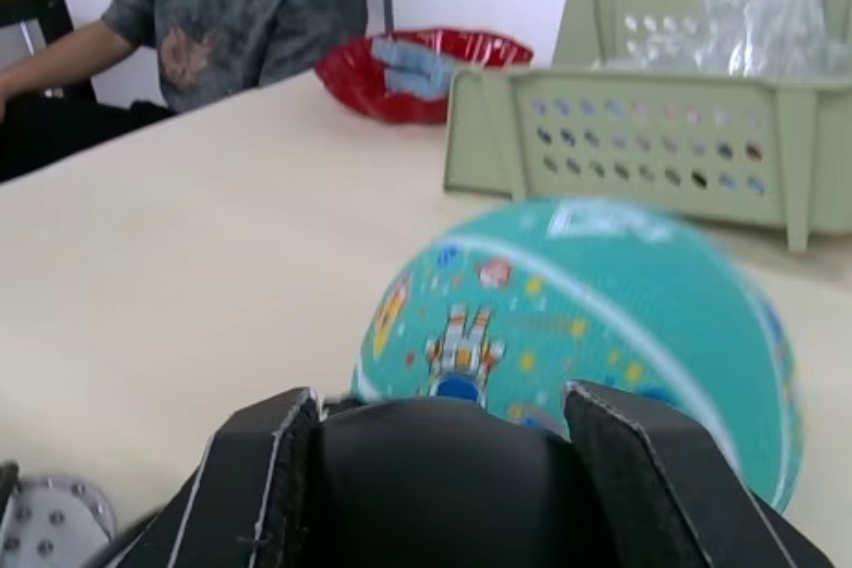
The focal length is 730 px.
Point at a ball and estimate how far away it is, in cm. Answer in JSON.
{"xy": [544, 295], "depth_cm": 23.7}
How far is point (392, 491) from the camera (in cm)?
7.7
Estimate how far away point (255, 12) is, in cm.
109.1
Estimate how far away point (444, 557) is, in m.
0.07
